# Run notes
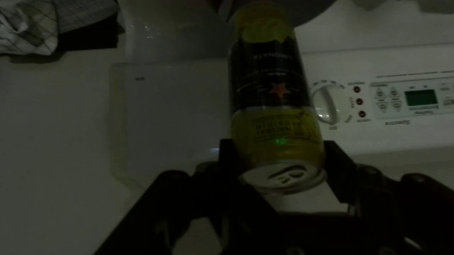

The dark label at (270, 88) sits 5.9 inches from the camera.
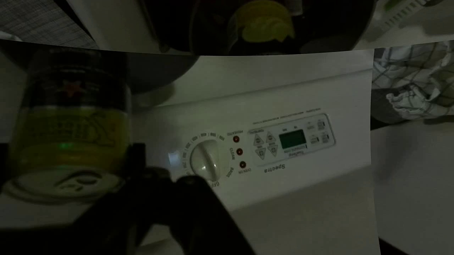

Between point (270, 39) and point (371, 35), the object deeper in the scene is point (371, 35).
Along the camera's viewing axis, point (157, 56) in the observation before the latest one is 16.6 inches out.
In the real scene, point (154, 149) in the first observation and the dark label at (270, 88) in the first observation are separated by 8.4 inches, point to point.
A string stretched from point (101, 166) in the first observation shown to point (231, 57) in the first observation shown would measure 13.3 inches.
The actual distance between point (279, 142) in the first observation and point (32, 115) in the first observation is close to 18.2 inches.
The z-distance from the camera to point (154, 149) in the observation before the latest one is 12.7 inches.
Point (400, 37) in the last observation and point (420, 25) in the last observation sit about 1.4 inches from each other.
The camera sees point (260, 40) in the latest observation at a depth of 7.1 inches.
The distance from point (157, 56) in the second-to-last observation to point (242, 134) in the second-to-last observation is 12.8 inches.
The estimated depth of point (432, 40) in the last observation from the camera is 18.3 inches.
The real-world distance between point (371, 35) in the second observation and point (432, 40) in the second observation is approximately 4.9 inches.
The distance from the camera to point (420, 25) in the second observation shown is 17.5 inches.
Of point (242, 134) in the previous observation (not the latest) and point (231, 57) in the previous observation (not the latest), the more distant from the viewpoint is point (231, 57) in the previous observation (not the latest).
